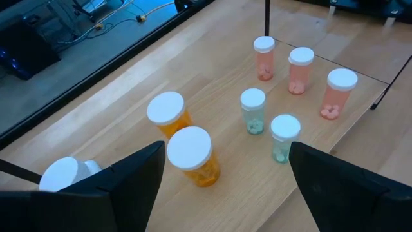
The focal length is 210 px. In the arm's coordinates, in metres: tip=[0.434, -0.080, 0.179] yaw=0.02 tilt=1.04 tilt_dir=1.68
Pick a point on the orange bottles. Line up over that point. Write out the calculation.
Orange bottles: at (194, 156)
Spot straight below the gripper: (239, 219)
Offset right in the image ≈ -0.035 m
Offset up in the image ≈ 0.040 m
Image right, in the arm's axes = (cos(yaw), sin(yaw)) = (cos(0.02), sin(0.02)) = (1.000, 0.020)
Image up, in the arm's axes = (-sin(yaw), cos(yaw)) = (-0.020, 1.000)
Move = offset right × image right + offset up × image up = -0.035 × (1.000, 0.020) + 0.040 × (-0.020, 1.000) = (-0.036, 0.039) m
Goal = tip + move = (0.434, -0.080) + (-0.036, 0.039) = (0.398, -0.041) m
Distance to move = √((-0.036)² + 0.039²) = 0.053 m
Lined up to begin with (within 0.02 m)? 0.053 ≥ 0.02, so no
